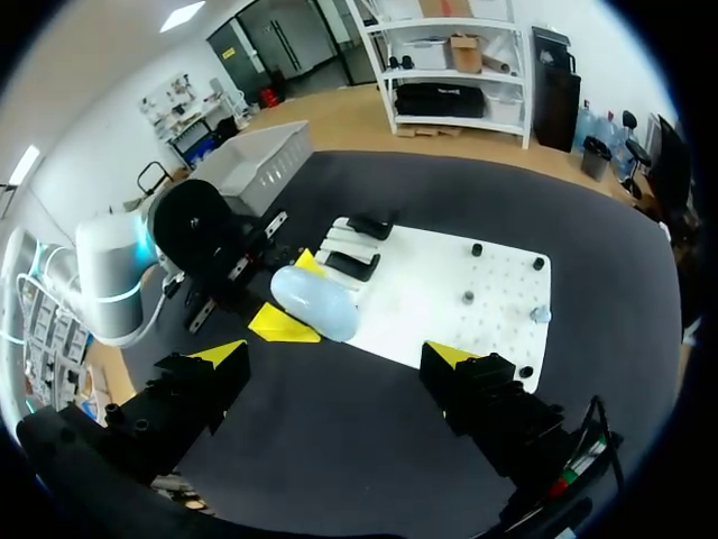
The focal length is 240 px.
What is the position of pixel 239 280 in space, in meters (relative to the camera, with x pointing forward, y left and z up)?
(0.185, 0.087, -0.015)

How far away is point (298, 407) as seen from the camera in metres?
0.218

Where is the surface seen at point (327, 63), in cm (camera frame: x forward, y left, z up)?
(279.7, 26.9, 317.3)

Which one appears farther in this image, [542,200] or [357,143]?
[357,143]

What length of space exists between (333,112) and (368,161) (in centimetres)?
269.0

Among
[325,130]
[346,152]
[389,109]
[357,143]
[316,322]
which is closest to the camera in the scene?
[316,322]

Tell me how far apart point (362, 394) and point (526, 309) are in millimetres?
189

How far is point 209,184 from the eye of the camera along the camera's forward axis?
0.534 ft

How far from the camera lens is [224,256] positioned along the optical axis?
0.178m

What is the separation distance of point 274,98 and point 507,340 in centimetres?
469.6

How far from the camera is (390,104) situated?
161.4 cm

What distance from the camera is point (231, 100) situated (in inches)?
135.80

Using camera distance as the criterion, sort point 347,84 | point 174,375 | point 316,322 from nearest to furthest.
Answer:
point 174,375, point 316,322, point 347,84

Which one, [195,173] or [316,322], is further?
[195,173]

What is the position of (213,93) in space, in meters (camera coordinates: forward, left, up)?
(3.063, 2.401, 3.114)

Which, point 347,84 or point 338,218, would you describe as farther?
point 347,84

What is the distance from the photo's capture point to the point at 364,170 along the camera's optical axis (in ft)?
1.320

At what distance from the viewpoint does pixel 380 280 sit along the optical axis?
0.873 ft

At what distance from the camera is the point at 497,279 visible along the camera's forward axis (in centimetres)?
21.8

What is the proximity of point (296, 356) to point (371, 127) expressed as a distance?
89.08 inches

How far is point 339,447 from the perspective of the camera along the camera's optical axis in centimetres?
18.3

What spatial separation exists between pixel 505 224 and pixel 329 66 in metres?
4.057

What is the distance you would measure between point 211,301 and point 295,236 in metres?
0.208
